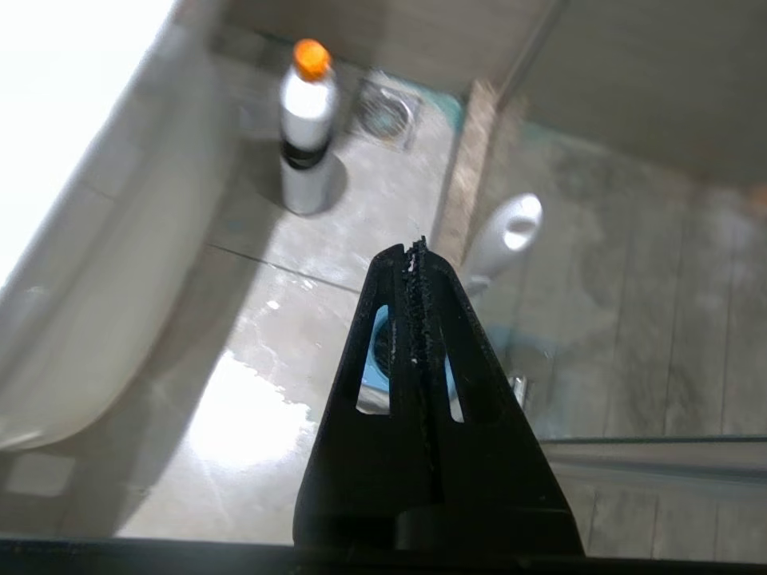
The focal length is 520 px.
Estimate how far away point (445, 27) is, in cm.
70.4
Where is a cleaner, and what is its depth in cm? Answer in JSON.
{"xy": [308, 94], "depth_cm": 51.2}
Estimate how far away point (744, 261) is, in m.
0.784
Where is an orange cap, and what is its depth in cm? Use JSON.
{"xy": [311, 58], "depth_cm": 48.4}
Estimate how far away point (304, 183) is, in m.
0.640
